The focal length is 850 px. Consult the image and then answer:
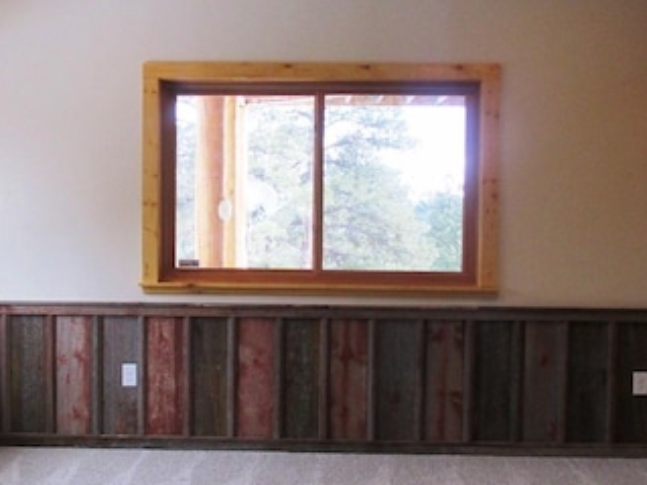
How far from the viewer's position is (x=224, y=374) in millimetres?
4767

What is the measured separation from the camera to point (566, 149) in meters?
4.93

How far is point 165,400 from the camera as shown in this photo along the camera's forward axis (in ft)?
15.5

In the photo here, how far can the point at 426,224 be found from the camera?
4.96m

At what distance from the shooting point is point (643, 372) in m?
4.95

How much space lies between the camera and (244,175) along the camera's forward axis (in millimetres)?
4903

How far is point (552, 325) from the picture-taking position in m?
4.91

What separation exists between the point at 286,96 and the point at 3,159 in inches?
65.3

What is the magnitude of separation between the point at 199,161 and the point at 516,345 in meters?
2.07

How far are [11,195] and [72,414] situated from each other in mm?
1299

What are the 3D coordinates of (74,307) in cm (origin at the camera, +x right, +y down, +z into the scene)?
(-142, 37, 469)

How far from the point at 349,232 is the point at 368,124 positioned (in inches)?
24.4

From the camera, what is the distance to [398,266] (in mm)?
4955

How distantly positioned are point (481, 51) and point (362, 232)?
3.90 ft

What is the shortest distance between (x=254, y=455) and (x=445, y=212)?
5.74 ft

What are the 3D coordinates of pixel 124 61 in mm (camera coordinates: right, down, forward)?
(-1120, -1015, 4709)

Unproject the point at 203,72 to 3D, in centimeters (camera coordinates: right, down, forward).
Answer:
(-67, -95, 473)

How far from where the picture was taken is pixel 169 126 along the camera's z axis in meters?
4.84
